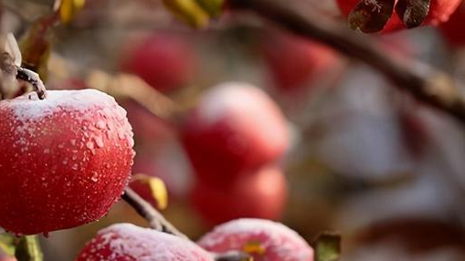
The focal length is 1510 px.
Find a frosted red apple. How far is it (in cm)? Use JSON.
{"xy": [50, 159], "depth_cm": 68.0}
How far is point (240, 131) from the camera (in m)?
1.182
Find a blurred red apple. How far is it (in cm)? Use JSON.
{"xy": [162, 60], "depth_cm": 155.9}
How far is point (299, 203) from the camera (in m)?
1.633
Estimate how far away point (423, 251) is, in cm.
144.1
